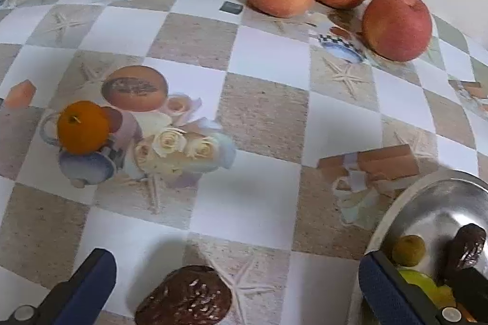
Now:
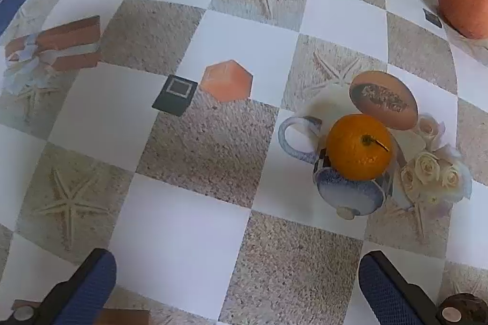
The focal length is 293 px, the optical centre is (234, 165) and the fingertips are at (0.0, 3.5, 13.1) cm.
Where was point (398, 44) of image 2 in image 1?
[166, 38]
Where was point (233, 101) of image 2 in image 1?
[19, 108]
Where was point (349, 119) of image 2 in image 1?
[69, 106]
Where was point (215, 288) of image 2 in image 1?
out of view
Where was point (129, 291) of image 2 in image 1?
out of view
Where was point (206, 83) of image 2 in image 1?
[8, 98]
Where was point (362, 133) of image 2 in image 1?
[70, 114]
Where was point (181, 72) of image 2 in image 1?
out of view
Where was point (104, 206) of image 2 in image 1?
out of view
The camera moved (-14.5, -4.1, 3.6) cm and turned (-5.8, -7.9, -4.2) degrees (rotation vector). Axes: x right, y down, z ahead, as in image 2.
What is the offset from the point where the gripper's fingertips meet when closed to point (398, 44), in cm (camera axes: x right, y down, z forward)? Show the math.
Same point in image 1: (166, 38)
Lens distortion: too large to triangulate
Depth ≈ 18.8 cm
Right of the camera ≈ 12.8 cm
Down from the camera ≈ -9.4 cm
Offset = (right, down, depth) - fingertips = (12.8, -9.4, 18.8) - (0.0, 3.5, 13.1) = (12.8, -12.9, 5.7) cm
Between the fingers? no
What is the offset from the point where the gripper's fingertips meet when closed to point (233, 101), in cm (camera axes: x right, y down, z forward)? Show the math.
Same point in image 1: (19, 108)
Lens distortion: too large to triangulate
Depth ≈ 17.2 cm
Right of the camera = (x - centre x) * depth / focal length = (233 - 234) * 17.2 / 293 = -0.1 cm
Down from the camera = (y - centre y) * depth / focal length = (101 - 165) * 17.2 / 293 = -3.8 cm
Offset = (right, down, depth) - fingertips = (-0.1, -3.8, 17.2) - (0.0, 3.5, 13.1) = (-0.1, -7.3, 4.1) cm
Between the fingers? no
